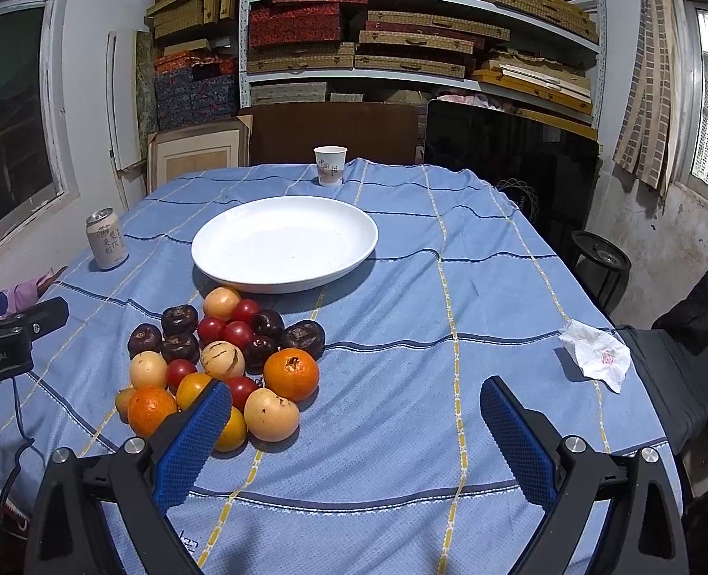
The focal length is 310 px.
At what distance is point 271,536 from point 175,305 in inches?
11.28

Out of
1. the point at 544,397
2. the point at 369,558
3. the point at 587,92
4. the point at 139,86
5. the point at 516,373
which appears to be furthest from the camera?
the point at 139,86

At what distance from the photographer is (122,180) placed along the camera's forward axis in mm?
1254

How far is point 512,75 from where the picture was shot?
1075 mm

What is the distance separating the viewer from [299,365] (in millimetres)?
231

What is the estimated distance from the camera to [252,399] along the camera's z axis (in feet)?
0.67

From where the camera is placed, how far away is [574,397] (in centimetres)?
22.5

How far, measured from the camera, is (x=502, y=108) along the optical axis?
4.190 ft

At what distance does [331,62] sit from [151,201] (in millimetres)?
1089

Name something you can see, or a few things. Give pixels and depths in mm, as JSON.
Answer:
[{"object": "paper cup", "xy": [330, 165], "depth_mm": 631}, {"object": "drink can", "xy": [107, 239], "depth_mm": 370}, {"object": "empty white plate", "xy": [285, 242], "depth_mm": 439}, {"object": "crumpled tissue", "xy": [596, 354], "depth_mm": 241}]

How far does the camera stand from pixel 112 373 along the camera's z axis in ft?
0.79

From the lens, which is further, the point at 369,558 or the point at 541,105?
the point at 541,105

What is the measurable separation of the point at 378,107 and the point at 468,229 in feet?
3.58

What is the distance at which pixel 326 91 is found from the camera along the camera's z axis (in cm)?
131.1

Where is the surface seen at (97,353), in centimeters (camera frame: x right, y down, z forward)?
(-29.4, 7.4, 25.7)

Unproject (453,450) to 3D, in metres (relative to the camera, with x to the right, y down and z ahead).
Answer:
(0.074, 0.122, 0.201)

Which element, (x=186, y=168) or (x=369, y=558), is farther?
(x=186, y=168)

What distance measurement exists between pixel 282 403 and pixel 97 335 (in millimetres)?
278
